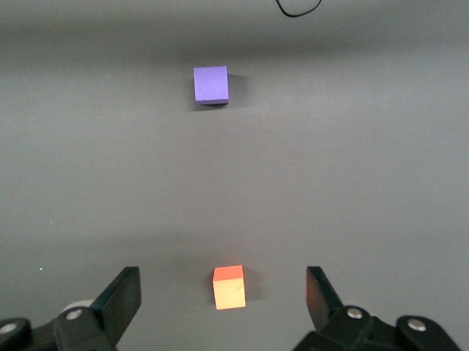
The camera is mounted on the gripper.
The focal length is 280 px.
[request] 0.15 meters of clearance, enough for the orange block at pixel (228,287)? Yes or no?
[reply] Yes
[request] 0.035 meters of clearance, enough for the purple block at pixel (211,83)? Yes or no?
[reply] No
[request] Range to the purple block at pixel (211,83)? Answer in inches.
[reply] Approx. 20.8 inches
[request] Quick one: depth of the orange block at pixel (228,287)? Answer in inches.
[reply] Approx. 22.7 inches
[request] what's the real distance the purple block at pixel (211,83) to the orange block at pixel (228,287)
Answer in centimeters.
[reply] Approx. 40.4 centimeters
